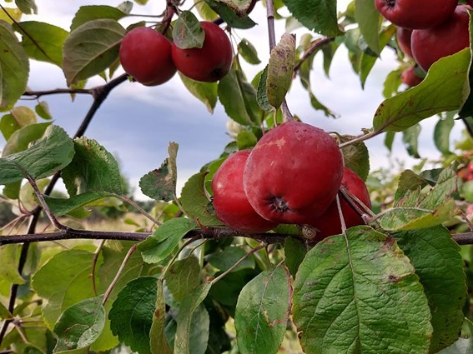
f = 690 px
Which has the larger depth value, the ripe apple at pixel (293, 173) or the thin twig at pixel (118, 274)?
the thin twig
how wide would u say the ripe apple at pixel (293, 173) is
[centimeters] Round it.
5 cm
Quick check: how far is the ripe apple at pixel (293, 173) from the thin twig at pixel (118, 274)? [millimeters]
142 mm
